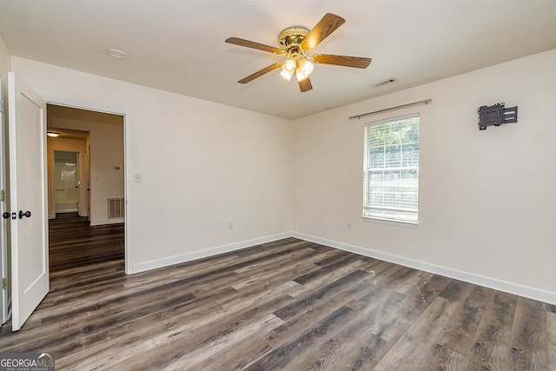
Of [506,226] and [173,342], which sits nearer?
[173,342]

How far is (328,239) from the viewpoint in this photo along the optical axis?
15.0 feet

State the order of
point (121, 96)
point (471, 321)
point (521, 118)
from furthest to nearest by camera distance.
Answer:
point (121, 96)
point (521, 118)
point (471, 321)

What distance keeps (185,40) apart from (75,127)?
5.82 meters

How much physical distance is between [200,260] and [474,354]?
3331 millimetres

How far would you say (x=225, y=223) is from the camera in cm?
425

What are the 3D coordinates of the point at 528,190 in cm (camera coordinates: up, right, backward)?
(-6, 267, -261)

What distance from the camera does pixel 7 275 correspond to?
2.18 metres

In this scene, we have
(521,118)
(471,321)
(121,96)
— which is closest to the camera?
(471,321)

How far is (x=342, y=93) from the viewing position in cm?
362

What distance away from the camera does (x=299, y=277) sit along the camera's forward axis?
10.3 feet

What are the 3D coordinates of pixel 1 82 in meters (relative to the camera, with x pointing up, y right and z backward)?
(0.86, -2.33, -2.06)

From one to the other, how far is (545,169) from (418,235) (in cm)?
148

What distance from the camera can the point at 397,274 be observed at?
3219 mm

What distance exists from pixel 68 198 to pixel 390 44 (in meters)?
11.3

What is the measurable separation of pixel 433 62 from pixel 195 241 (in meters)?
3.94

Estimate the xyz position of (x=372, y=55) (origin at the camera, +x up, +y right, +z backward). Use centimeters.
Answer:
(133, 96, -250)

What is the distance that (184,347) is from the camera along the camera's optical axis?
1828 mm

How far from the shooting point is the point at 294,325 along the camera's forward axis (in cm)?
212

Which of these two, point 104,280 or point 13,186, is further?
point 104,280

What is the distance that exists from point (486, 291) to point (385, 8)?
3.08 m

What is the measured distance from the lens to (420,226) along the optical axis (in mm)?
3395

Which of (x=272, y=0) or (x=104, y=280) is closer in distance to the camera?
(x=272, y=0)
